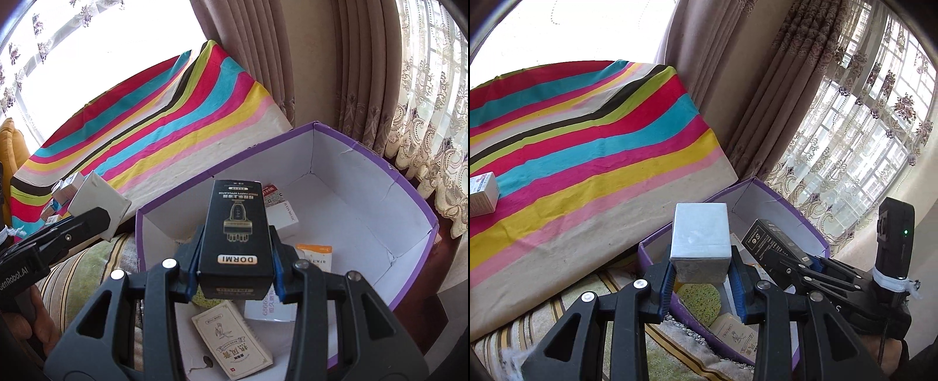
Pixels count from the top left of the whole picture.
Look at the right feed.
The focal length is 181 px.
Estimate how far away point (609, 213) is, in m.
0.20
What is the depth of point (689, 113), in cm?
37.9
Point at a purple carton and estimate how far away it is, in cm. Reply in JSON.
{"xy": [777, 199], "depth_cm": 37.4}
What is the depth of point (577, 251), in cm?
15.4
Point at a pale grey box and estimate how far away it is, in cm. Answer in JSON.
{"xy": [701, 234], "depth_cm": 9.9}
